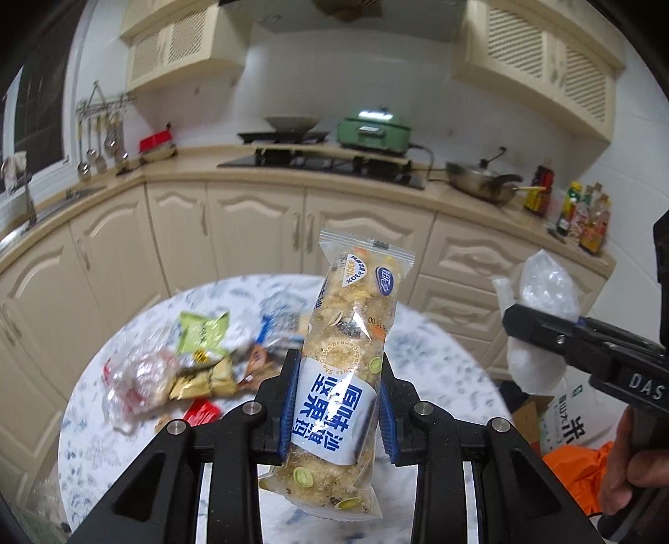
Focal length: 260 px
Which object lies further away from the lens, the spot at x=317, y=152 or the spot at x=547, y=318?
the spot at x=317, y=152

Which one's further back, the snack bar wrapper at x=345, y=356 or the spot at x=482, y=328?
the spot at x=482, y=328

Okay, the spot at x=486, y=243 versus the spot at x=177, y=158: which one's closer to the camera?
the spot at x=486, y=243

